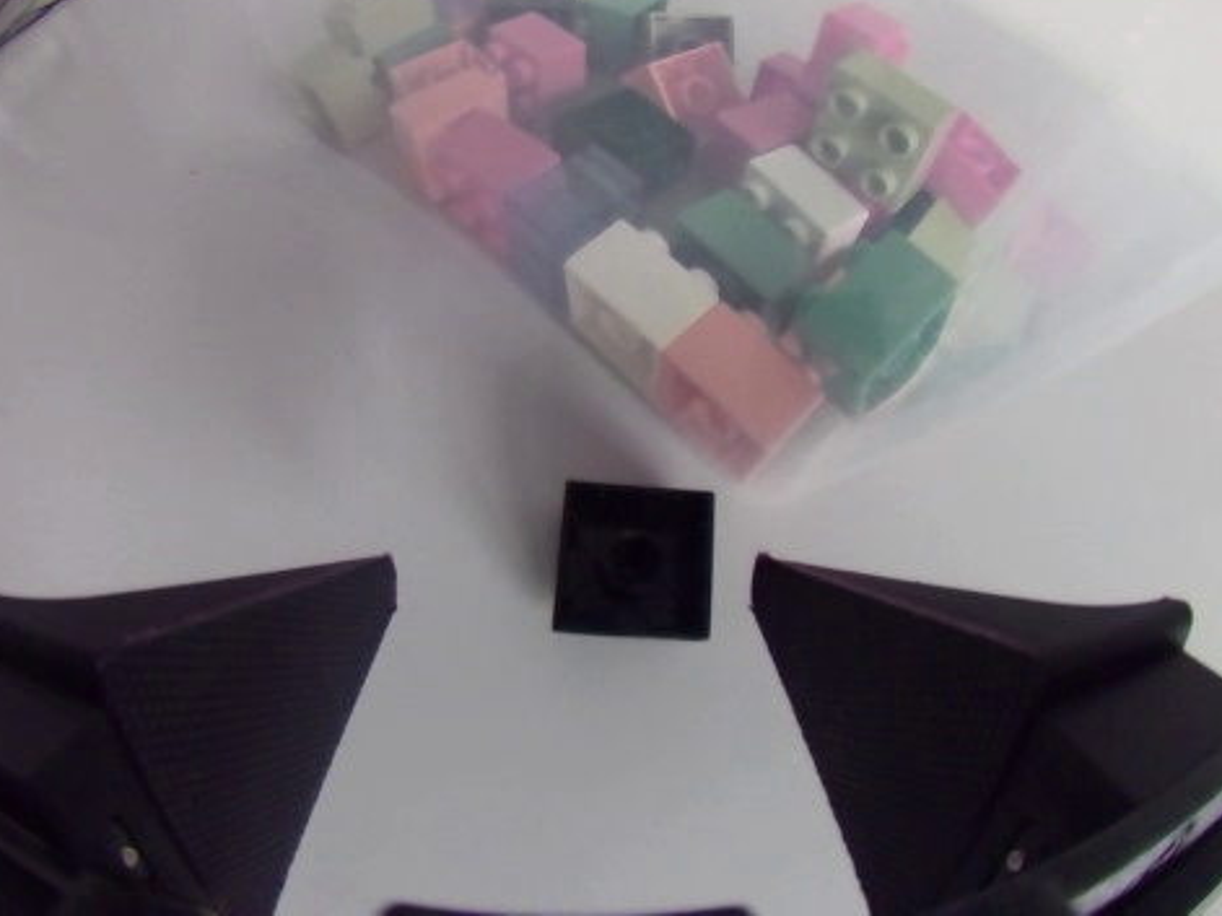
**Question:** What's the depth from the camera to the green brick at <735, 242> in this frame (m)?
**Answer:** 0.138 m or so.

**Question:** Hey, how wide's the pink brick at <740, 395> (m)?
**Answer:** Around 0.032 m, I'd say.

